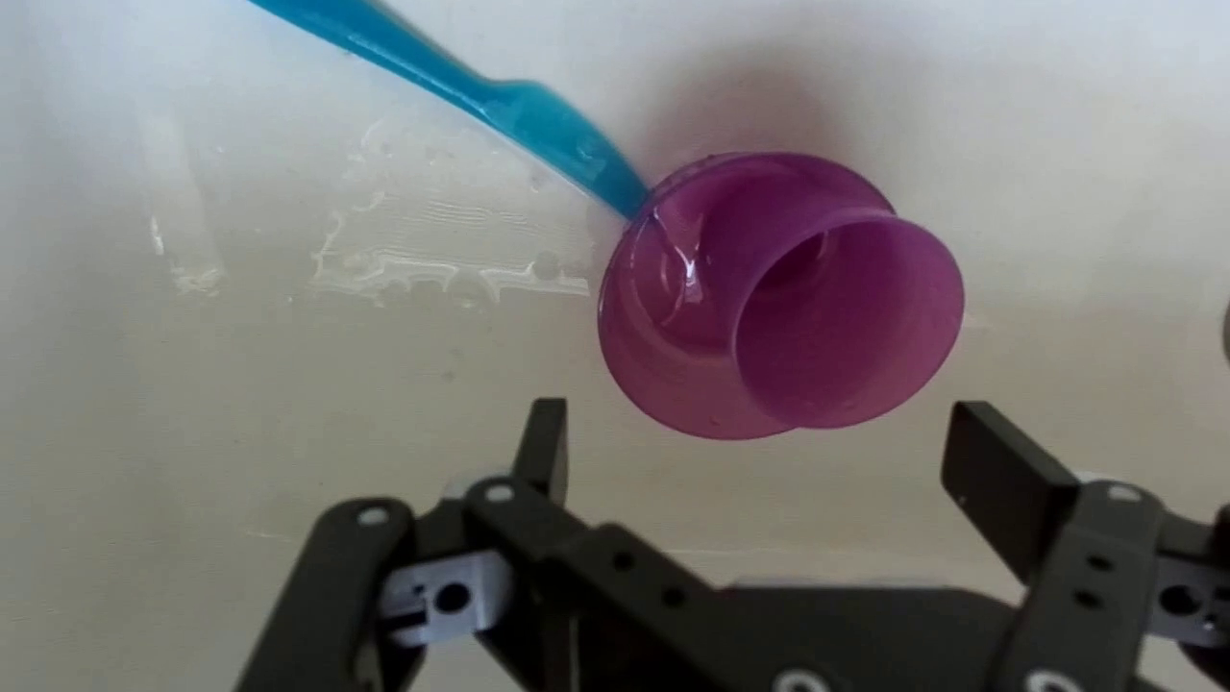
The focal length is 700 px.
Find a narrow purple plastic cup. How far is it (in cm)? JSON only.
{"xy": [846, 317], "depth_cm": 28.8}
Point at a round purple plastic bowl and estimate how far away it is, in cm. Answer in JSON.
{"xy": [663, 337], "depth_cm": 31.5}
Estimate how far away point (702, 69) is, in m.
0.264
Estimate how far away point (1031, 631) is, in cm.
7.6
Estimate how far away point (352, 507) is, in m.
0.107
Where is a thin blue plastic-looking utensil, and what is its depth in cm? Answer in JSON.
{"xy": [520, 112], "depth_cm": 26.6}
